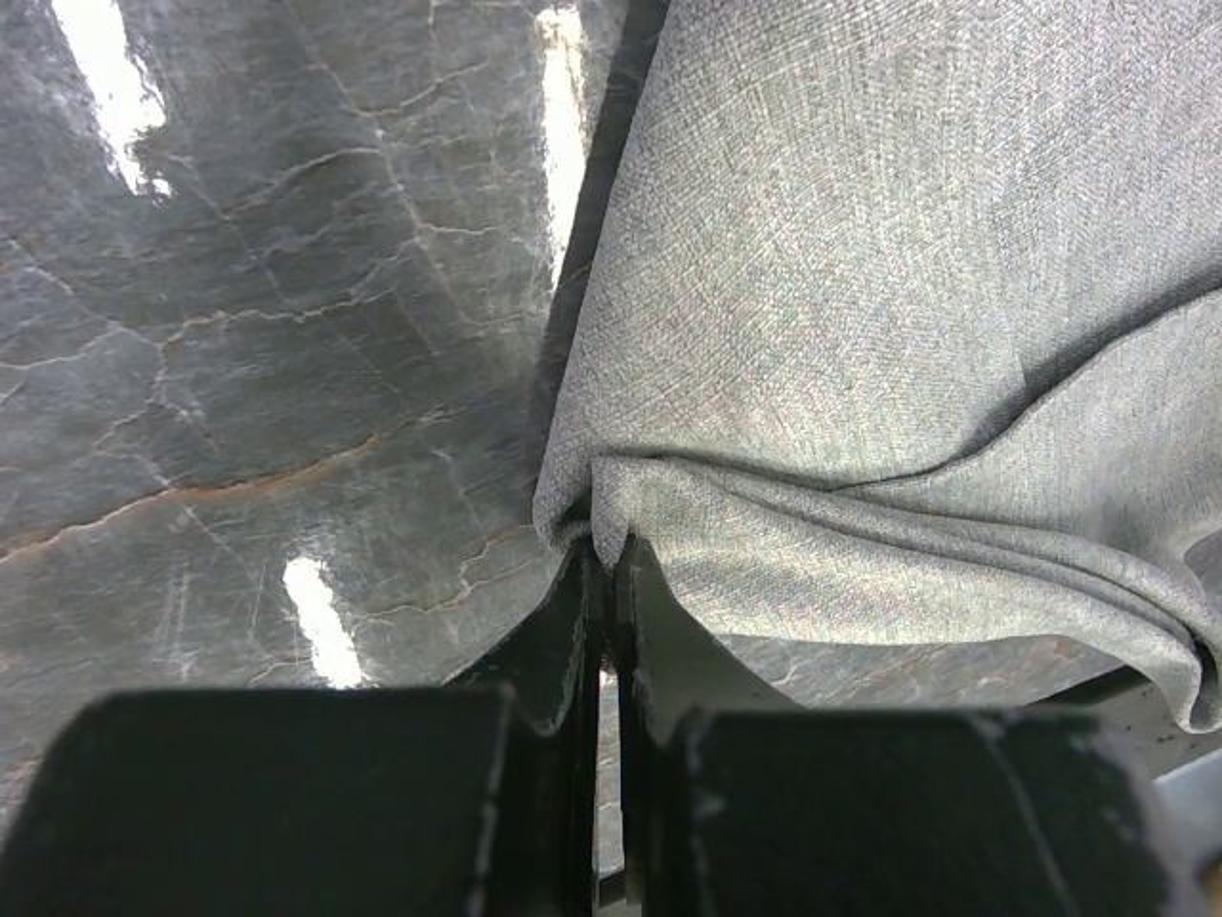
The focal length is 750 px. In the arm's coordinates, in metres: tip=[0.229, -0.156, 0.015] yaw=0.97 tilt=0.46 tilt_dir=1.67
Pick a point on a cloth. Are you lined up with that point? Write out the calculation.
Cloth: pixel (892, 386)
Where the gripper would land: (597, 526)
Gap right in the image: about 0.070 m
Gap up in the image: about 0.020 m
Image right, in the arm's axes = (cos(yaw), sin(yaw)) = (cos(0.97), sin(0.97)) = (0.565, 0.825)
Image up, in the arm's axes = (-sin(yaw), cos(yaw)) = (-0.825, 0.565)
Move = gap right * image right + gap up * image up = 0.070 * (0.565, 0.825) + 0.020 * (-0.825, 0.565) = (0.023, 0.069) m
Target = tip + move = (0.229, -0.156) + (0.023, 0.069) = (0.252, -0.087) m
Length of the move = sqrt(0.023^2 + 0.069^2) = 0.073 m
Lined up (within 0.02 m)? 0.073 >= 0.02, so no
